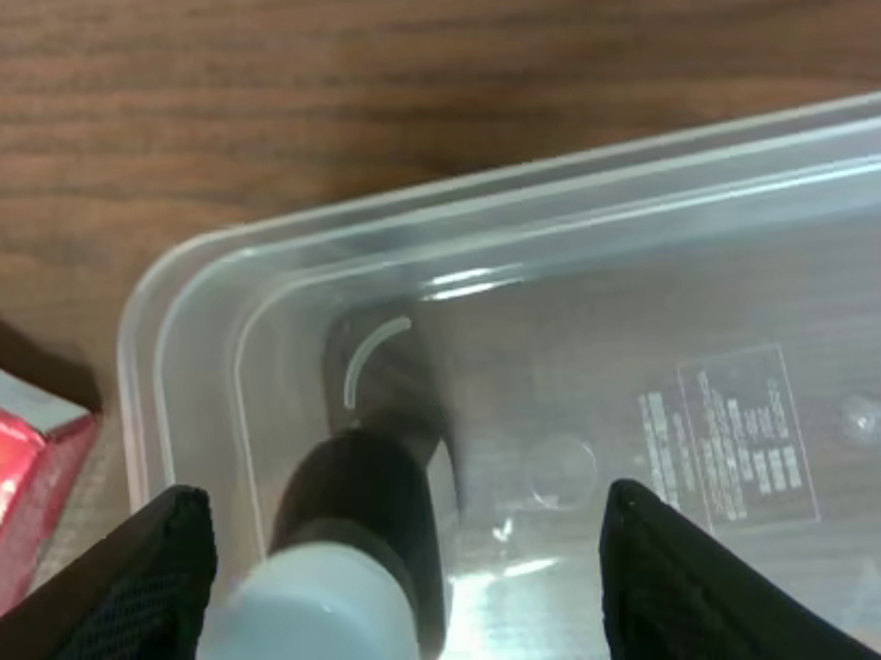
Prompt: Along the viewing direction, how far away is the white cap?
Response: 9.3 centimeters.

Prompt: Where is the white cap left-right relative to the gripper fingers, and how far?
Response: Left by 0.8 centimeters.

